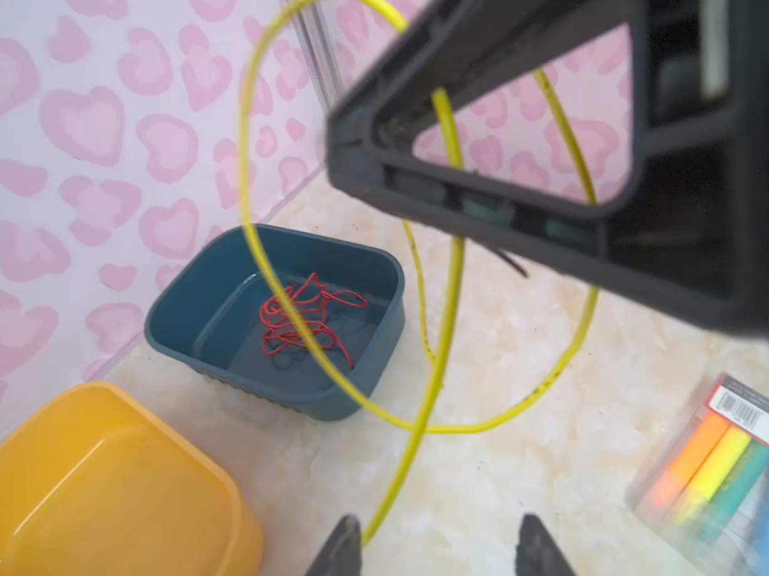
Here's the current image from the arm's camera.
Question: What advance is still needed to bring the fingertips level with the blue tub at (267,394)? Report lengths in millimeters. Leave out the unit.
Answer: 214

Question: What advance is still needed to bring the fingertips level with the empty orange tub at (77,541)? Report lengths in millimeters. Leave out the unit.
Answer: 173

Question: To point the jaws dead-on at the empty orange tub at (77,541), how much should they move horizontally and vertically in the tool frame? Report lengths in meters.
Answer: left by 0.298, down by 0.242

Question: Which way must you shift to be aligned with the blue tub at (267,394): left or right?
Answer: left

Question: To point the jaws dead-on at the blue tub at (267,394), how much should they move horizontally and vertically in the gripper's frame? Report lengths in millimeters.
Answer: left by 133, down by 131

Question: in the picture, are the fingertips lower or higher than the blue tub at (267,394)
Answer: lower

